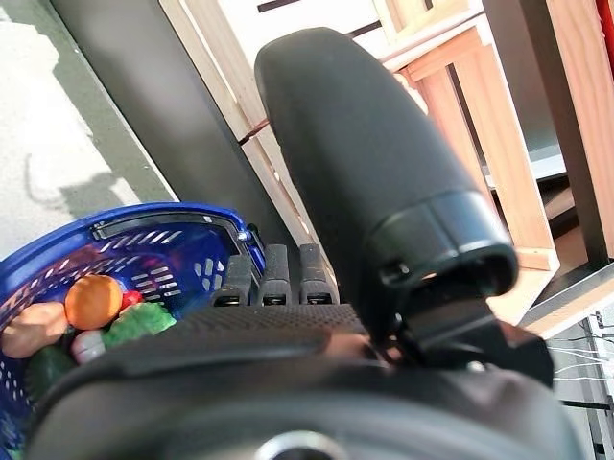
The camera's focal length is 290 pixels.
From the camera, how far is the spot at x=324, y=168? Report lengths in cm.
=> about 6.6 centimetres
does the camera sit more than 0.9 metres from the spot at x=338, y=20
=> nope
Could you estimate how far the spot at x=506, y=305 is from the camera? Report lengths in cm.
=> about 47.4 centimetres
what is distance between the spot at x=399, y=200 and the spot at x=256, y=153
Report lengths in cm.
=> about 29.5 centimetres
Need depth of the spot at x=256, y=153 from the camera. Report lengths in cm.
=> about 33.1 centimetres
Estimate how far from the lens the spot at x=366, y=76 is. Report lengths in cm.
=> about 6.9 centimetres
